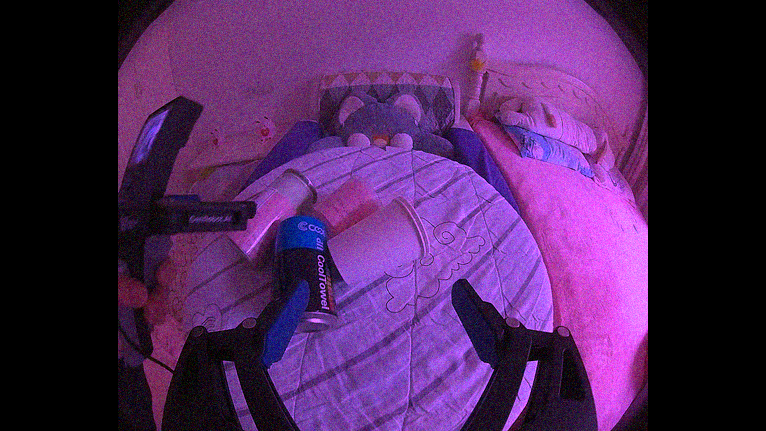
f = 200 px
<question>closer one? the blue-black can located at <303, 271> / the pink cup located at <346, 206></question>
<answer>The blue-black can is closer to the camera.</answer>
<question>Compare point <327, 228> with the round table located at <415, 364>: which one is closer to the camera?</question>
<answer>the round table located at <415, 364></answer>
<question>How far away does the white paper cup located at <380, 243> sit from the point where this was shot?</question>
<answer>Maybe 8 inches.</answer>
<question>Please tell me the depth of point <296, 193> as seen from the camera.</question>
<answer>I'd say 10 inches.</answer>
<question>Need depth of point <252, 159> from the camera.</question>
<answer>Around 37 inches.</answer>
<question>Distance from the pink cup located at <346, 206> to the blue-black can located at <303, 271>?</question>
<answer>4 inches or so.</answer>
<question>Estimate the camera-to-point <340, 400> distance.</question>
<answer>Roughly 6 inches from the viewpoint.</answer>
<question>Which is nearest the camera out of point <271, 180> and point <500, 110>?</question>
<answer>It looks like point <271, 180> is nearer.</answer>
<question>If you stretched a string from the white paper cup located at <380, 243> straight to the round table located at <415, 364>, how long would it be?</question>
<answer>Somewhere around 5 inches.</answer>
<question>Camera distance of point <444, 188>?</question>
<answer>I'd say 13 inches.</answer>
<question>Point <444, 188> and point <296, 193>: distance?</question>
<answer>I get 9 inches.</answer>
